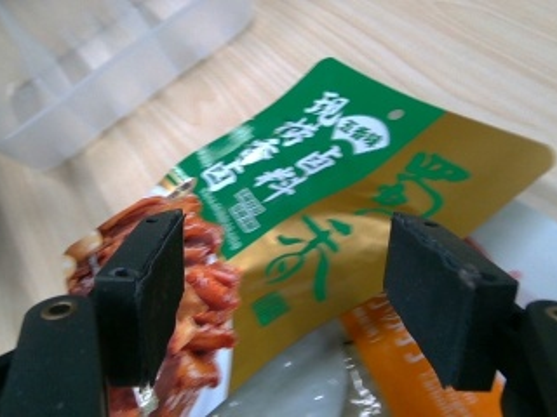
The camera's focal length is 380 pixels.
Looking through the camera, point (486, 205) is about 16 centimeters away.
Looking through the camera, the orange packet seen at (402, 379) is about 14 centimeters away.
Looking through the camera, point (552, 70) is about 23 centimeters away.
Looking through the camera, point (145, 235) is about 8 centimeters away.
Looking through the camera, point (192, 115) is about 28 centimeters away.
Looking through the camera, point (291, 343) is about 14 centimeters away.
